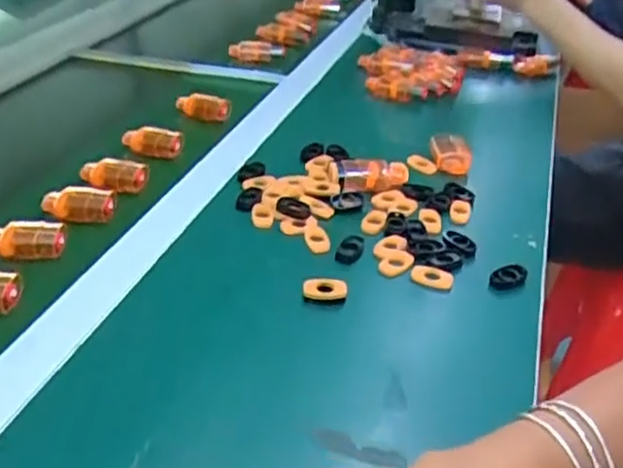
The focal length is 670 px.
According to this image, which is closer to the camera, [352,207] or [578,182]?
[352,207]

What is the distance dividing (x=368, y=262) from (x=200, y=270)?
0.443ft

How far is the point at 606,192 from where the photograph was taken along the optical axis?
3.175ft

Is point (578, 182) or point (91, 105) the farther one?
point (91, 105)

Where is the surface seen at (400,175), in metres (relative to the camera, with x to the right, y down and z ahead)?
(0.088, -0.057, 0.659)

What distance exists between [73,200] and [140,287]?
144 millimetres

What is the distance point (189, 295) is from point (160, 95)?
2.405 feet

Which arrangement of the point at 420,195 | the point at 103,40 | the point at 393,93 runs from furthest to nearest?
the point at 103,40 > the point at 393,93 > the point at 420,195

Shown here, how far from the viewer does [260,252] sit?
21.87 inches

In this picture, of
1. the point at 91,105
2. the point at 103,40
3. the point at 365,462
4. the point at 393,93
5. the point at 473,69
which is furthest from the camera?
the point at 103,40

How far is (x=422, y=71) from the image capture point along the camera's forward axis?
888mm

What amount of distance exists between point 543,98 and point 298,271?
607 mm

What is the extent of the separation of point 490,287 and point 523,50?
2.042ft

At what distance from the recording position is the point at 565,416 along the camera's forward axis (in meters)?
0.334

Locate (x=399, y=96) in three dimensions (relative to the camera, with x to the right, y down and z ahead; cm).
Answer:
(11.0, -17.3, 84.5)

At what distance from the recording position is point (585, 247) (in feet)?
3.119

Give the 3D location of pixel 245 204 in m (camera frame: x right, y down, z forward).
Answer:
(-0.059, -0.026, 0.604)

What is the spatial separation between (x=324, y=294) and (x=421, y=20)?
0.650 m

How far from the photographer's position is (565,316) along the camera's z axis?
3.766ft

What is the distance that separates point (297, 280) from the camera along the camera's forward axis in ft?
1.724

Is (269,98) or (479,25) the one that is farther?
(479,25)

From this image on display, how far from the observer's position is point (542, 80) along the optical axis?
967 mm

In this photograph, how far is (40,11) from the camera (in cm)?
141.6
